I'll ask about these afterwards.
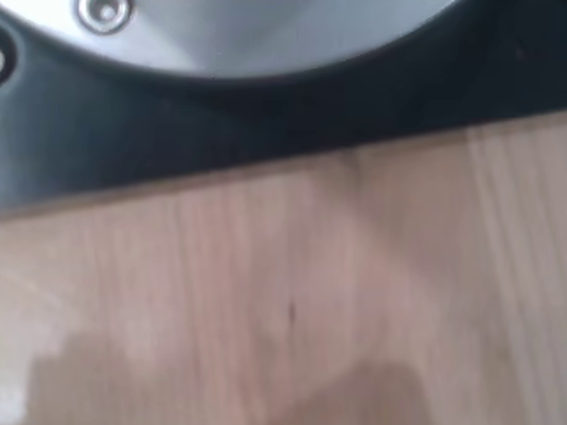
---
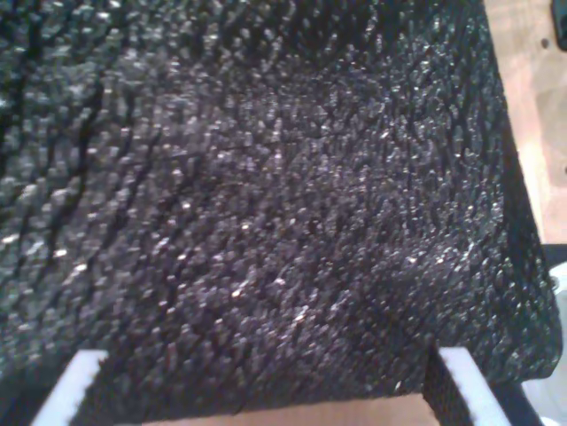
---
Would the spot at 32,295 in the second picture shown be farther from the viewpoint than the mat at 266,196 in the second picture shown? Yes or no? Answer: No.
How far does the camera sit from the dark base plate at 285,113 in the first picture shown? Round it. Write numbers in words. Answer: Sixteen centimetres.
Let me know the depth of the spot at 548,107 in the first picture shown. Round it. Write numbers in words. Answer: Eighteen centimetres.
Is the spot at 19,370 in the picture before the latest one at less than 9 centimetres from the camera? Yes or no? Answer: No.
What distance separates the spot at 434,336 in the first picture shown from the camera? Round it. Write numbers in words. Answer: Eighteen centimetres.
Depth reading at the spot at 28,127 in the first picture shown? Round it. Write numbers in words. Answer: Eighteen centimetres.
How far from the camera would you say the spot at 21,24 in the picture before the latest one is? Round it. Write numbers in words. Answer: Sixteen centimetres.
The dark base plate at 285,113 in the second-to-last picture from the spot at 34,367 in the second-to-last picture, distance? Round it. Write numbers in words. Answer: Six centimetres.
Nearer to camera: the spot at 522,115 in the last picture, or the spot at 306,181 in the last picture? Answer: The spot at 306,181 in the last picture.
